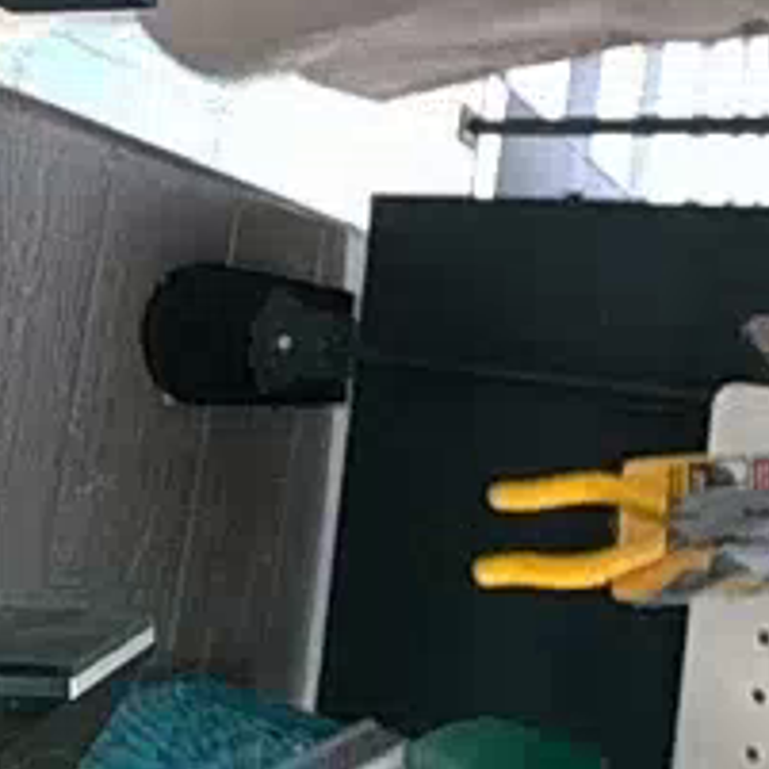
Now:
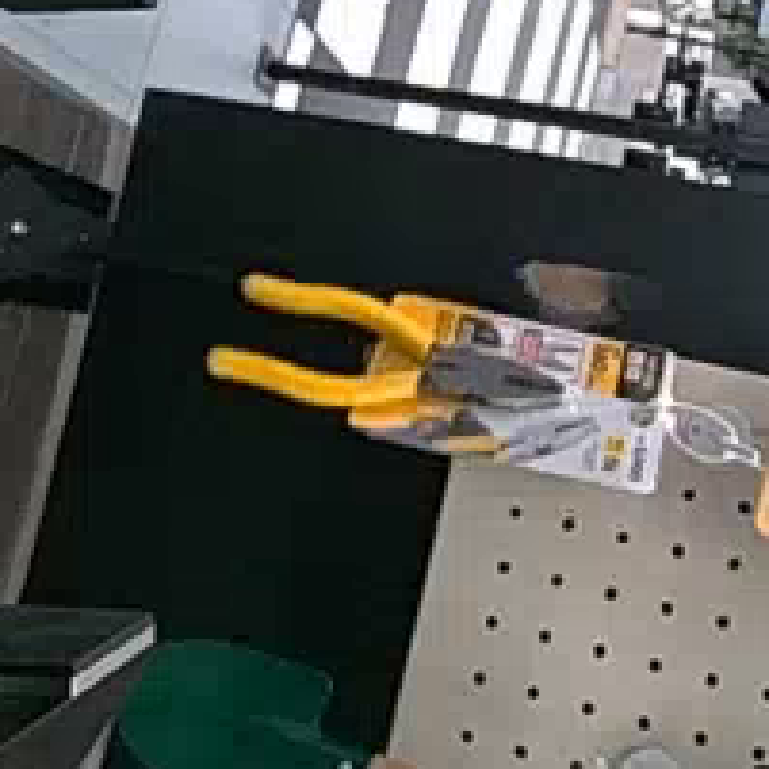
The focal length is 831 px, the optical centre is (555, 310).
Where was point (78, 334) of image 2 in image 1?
[341, 426]
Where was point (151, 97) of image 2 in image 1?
[376, 203]
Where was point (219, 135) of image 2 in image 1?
[440, 229]
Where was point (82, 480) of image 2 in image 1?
[358, 559]
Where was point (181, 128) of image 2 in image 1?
[407, 228]
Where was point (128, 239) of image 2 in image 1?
[372, 336]
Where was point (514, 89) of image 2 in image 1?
[704, 99]
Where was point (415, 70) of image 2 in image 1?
[604, 101]
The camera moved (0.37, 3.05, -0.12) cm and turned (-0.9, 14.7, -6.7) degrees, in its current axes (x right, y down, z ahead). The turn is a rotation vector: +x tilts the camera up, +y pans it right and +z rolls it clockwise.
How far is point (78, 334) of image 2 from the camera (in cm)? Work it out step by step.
In image 1: (341, 426)
Lens distortion: small
With the camera's turn undone = (341, 426) rotated by (0.9, -14.7, 6.7) degrees = (80, 383)
Disparity in y = 383 - 334 = 49 px
Pixels from centre = 383 - 310 = 73 px
Depth = (focal length × move down - pixels from centre × move ahead) / disparity = (831 × 3.05 - 73 × (-0.12)) / 49 = (2534.55 - (-8.76)) / 49 = 2543.31 / 49 = 51.9 cm
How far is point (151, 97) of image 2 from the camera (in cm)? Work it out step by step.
In image 1: (376, 203)
Lens distortion: small
With the camera's turn undone = (376, 203) rotated by (0.9, -14.7, 6.7) degrees = (151, 144)
Disparity in y = 144 - 97 = 47 px
Pixels from centre = 144 - 310 = -166 px
Depth = (focal length × move down - pixels from centre × move ahead) / disparity = (831 × 3.05 - (-166) × (-0.12)) / 47 = (2534.55 - 19.92) / 47 = 2514.63 / 47 = 53.5 cm
